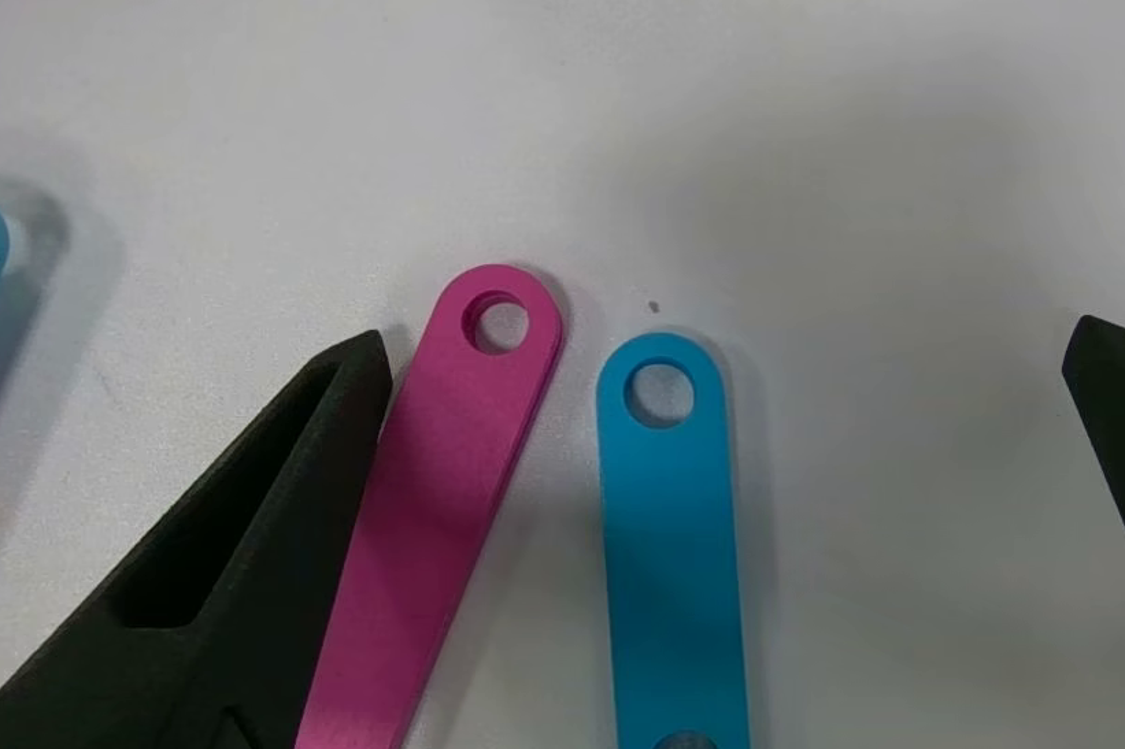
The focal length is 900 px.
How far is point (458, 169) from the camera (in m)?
0.133
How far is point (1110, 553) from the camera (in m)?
0.129
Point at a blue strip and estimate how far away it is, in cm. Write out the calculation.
Location: (666, 463)
Edges: (608, 605), (738, 596)
Size in the image = √((738 - 608)² + (605 - 596)²) = 130 px
Physical size ≈ 1.8 cm
Distance from the camera = focal length × physical size / size in the image = 900 × 1.8 / 130 = 12.5 cm
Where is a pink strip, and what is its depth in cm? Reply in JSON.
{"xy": [459, 422], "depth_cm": 12.3}
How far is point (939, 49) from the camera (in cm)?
13.6
